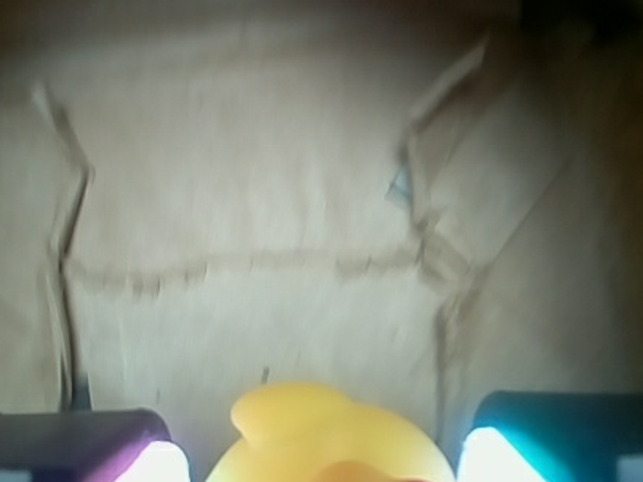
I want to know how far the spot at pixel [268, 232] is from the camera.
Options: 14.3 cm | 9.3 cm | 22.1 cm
14.3 cm
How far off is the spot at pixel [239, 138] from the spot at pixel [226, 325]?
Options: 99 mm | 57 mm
57 mm
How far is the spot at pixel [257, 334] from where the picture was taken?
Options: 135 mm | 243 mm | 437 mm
135 mm
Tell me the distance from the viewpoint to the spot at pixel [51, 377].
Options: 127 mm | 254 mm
127 mm
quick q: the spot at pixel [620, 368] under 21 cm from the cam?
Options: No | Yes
Yes
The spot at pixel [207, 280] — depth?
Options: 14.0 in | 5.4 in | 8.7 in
5.4 in
